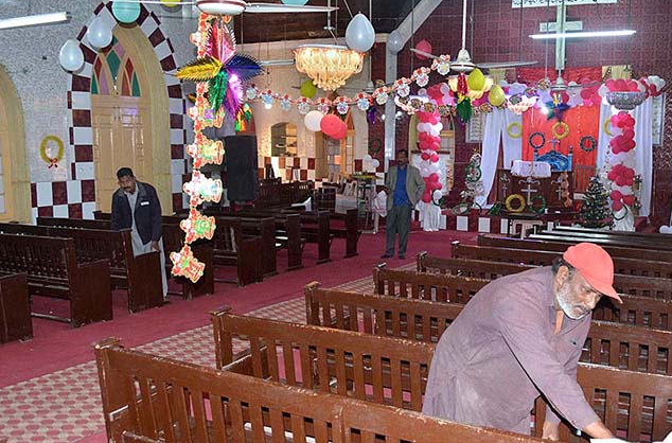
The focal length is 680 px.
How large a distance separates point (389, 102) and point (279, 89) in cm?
382

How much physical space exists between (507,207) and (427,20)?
490 centimetres

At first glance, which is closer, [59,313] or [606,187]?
[59,313]

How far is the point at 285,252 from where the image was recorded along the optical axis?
1118 cm

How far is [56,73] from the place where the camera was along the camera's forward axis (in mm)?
10523

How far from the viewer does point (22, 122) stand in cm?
1010

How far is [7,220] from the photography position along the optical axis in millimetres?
10354

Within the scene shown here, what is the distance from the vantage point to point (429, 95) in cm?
1379

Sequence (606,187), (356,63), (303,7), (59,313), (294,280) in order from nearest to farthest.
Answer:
(303,7) → (59,313) → (294,280) → (356,63) → (606,187)

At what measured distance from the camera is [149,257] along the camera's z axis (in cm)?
730

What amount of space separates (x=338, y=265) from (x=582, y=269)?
7.82 meters

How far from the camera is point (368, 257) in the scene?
10.8 m

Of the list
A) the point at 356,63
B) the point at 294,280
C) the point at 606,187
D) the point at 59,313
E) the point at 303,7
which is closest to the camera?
the point at 303,7

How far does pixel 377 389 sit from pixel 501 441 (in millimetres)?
1262

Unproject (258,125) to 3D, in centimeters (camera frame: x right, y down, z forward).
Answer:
(-213, -263, 1875)

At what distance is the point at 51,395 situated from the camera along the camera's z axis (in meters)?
4.80

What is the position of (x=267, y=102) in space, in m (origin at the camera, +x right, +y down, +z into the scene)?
(-1.09, -1.90, 10.90)

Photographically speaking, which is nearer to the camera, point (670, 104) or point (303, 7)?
point (303, 7)

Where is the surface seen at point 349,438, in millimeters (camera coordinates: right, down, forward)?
(47, 760, 2381)

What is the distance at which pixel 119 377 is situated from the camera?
298 centimetres

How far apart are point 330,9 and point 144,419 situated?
3.02 metres

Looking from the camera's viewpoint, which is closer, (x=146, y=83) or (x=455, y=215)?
(x=146, y=83)

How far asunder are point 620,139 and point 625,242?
19.5ft
